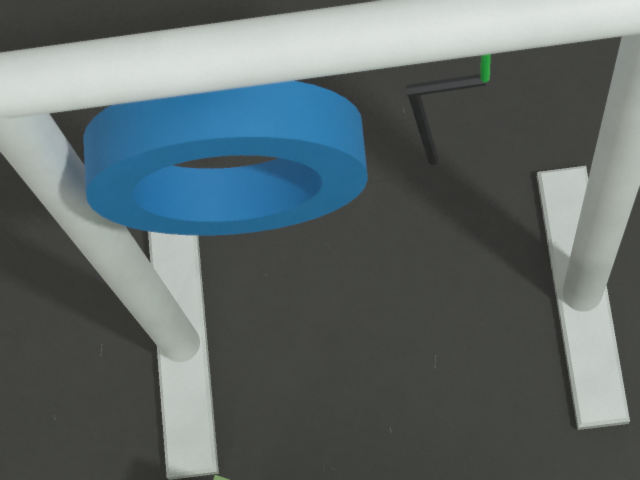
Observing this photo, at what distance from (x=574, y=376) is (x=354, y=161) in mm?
352

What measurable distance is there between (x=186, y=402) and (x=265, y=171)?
0.30 m

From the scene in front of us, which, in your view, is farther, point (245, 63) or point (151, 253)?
point (151, 253)

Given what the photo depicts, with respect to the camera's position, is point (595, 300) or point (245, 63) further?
point (595, 300)

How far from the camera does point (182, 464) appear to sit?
2.958ft

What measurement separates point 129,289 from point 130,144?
209 mm

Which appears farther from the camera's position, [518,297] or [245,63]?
[518,297]

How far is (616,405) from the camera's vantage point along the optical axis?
890mm

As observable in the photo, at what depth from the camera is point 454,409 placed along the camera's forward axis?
909mm

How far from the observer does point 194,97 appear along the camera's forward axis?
1.845 feet

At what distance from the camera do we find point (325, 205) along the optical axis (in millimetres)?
638

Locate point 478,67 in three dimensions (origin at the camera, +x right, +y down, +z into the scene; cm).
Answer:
(10.1, -11.0, 97.4)

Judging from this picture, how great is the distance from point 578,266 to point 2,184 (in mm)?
378

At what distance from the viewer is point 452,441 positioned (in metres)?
0.90

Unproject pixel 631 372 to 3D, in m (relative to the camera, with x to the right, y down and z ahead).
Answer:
(0.185, 0.079, 0.907)

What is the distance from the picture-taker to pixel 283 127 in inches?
22.20

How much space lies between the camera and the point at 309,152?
0.58m
